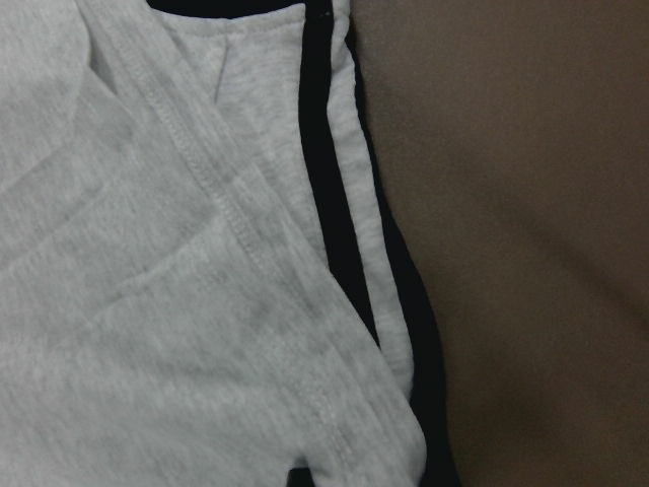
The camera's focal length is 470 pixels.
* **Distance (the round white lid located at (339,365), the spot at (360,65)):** Round white lid not visible
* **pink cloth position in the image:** No pink cloth visible
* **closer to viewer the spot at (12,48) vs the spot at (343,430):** The spot at (343,430)
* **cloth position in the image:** (152,304)
